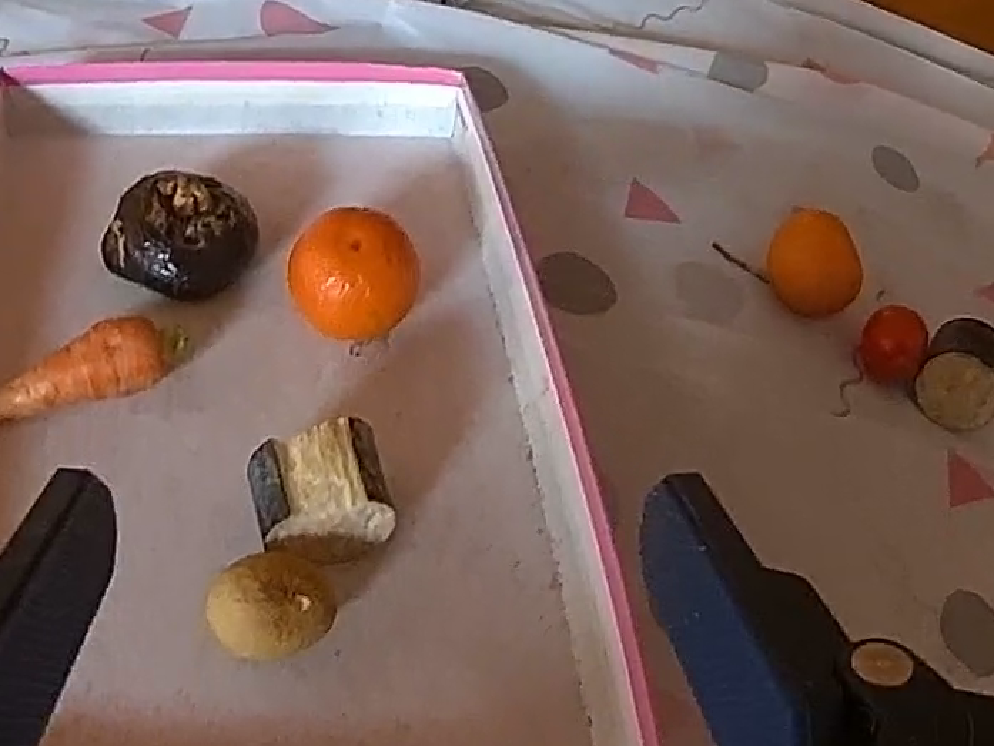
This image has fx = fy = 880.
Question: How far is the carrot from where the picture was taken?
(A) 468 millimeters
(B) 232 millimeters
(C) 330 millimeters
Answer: B

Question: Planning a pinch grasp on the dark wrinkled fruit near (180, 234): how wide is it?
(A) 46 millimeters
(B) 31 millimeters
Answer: A

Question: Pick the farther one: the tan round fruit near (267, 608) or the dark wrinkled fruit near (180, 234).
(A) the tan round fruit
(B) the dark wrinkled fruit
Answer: B

